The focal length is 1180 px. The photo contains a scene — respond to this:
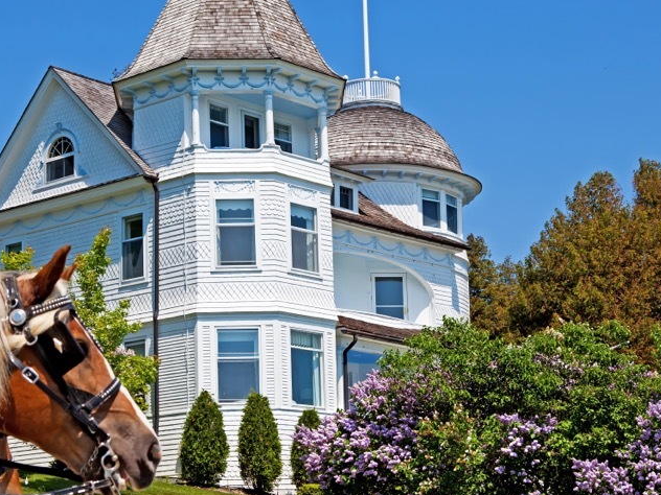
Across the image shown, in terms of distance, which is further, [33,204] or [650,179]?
[650,179]

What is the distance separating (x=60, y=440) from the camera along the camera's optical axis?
4744mm

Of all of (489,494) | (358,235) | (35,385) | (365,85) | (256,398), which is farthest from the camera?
(365,85)

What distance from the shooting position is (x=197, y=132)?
104 ft

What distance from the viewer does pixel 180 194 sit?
31.7 m

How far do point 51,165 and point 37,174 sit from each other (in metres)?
0.64

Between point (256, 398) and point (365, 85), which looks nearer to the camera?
point (256, 398)

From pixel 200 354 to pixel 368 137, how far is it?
1247 cm

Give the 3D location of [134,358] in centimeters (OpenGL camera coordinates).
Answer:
(-419, -237, -2497)

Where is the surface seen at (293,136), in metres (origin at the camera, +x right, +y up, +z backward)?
(-1.06, 3.15, -33.66)

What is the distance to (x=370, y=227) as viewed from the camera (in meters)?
36.3

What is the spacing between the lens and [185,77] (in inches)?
1247

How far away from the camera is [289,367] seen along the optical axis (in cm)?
3134

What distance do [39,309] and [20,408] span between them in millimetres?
419

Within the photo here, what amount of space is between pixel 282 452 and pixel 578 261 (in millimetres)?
12308

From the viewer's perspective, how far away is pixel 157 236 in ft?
105

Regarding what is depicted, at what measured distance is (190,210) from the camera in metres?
31.4

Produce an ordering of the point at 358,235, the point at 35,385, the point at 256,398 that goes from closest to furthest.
the point at 35,385 → the point at 256,398 → the point at 358,235

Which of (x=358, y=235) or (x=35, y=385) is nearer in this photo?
(x=35, y=385)

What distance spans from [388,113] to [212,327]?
1347 cm

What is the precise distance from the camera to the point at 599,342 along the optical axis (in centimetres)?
1943

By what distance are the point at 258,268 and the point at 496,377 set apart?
536 inches

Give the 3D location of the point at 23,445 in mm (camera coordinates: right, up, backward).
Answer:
(-8245, -5317, -31210)
